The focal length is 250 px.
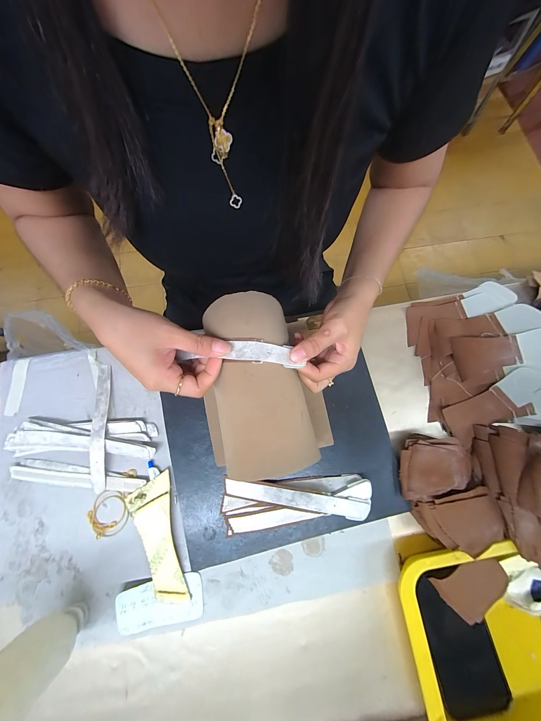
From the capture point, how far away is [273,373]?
24.4cm

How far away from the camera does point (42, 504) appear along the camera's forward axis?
1.123ft

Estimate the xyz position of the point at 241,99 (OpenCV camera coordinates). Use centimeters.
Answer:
(-1.8, -16.6, 15.7)

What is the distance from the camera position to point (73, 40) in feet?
0.400

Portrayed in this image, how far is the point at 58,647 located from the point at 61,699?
11.6 centimetres

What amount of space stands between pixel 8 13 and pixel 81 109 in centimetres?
3.6

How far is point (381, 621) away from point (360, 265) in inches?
18.02

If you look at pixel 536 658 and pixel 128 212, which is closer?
pixel 128 212

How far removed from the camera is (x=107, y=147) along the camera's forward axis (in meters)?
0.159

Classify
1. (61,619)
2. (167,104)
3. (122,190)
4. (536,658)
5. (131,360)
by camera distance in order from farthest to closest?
(536,658), (61,619), (131,360), (122,190), (167,104)

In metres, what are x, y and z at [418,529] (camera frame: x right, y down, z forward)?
(0.208, 0.237, 0.347)

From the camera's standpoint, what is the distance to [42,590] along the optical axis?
1.049 feet

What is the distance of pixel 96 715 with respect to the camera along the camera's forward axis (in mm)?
296

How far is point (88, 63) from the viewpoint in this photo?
0.128 meters

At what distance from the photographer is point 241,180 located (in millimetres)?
193

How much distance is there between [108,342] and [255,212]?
17.0cm

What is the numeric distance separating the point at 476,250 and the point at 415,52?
1.491 m

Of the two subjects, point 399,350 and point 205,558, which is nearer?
point 205,558

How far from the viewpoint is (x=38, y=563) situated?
32.6 centimetres

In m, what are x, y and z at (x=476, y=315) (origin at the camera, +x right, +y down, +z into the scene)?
(0.323, -0.070, 0.388)

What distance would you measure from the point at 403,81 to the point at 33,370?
0.542m

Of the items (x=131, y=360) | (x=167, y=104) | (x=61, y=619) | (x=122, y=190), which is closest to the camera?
(x=167, y=104)

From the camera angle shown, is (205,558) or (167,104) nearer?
(167,104)
